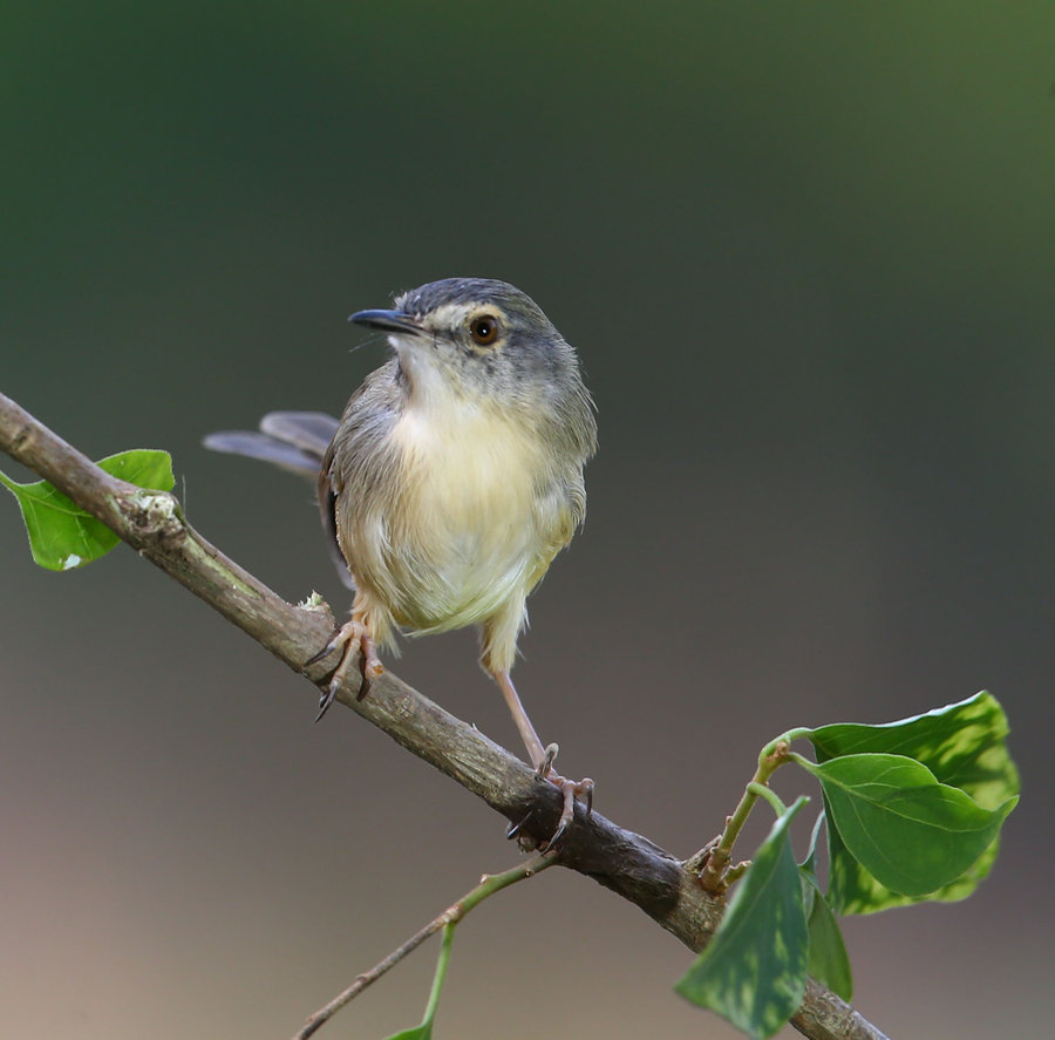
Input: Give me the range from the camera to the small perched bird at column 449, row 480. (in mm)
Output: 361 millimetres.
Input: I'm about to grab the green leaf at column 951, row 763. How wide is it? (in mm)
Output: 39 millimetres.
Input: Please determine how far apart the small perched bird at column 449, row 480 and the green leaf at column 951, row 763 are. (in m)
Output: 0.12 metres.
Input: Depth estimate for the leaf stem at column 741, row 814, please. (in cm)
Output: 27 centimetres.
